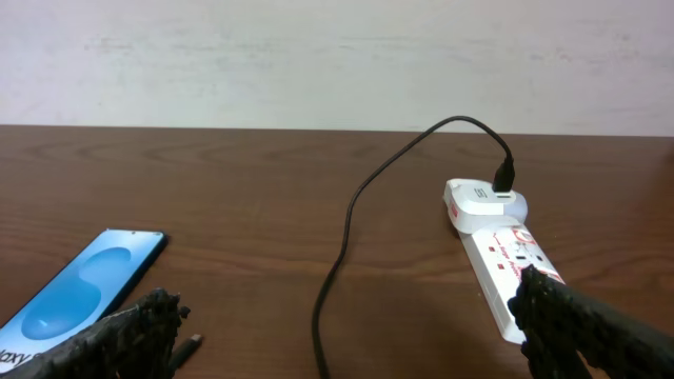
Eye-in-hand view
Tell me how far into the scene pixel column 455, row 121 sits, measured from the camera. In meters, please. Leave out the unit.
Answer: 0.608
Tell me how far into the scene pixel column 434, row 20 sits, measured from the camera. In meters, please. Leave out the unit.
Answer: 0.516
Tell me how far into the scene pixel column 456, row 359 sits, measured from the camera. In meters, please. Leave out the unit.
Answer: 0.253
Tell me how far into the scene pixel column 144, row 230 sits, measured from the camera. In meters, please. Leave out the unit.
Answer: 0.381
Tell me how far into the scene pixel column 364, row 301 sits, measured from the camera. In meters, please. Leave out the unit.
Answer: 0.298
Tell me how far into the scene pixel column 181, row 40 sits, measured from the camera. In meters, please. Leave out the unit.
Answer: 0.548
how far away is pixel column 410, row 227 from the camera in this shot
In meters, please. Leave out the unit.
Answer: 0.385
